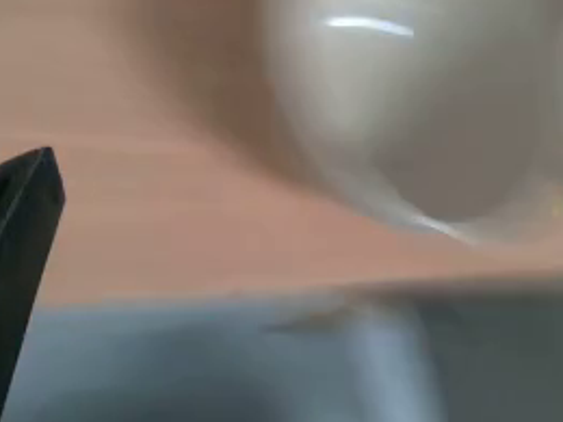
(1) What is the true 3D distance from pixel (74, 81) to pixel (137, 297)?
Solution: around 0.082 meters
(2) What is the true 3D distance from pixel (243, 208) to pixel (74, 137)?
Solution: around 0.069 meters
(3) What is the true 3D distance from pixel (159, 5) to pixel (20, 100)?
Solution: around 0.071 meters
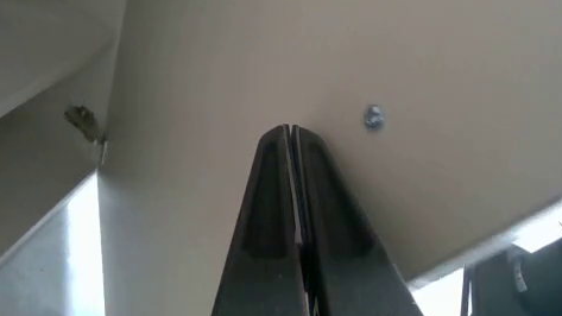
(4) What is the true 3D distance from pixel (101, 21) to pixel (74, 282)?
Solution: around 0.447 meters
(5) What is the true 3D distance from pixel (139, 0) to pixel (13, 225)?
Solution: around 0.352 meters
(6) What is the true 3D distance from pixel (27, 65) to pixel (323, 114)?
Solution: around 0.347 meters
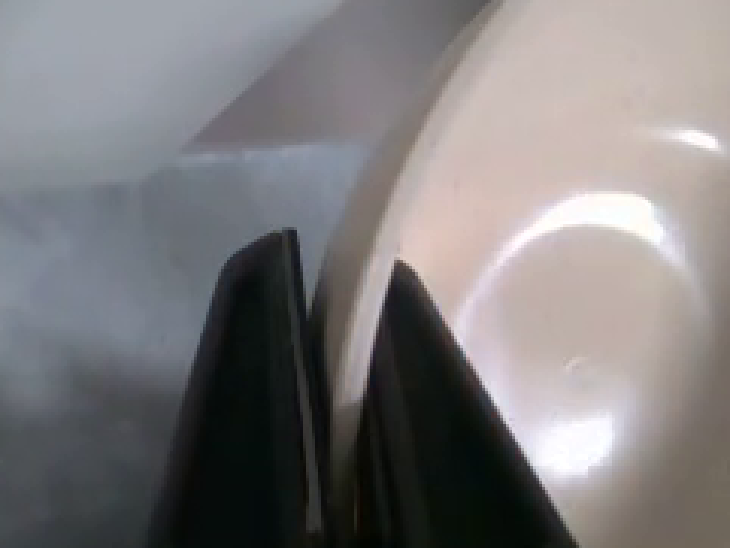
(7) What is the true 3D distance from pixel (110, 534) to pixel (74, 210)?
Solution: around 0.258 meters
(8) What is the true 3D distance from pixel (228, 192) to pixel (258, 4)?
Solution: around 0.442 meters
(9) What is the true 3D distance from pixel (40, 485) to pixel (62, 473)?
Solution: around 0.019 meters
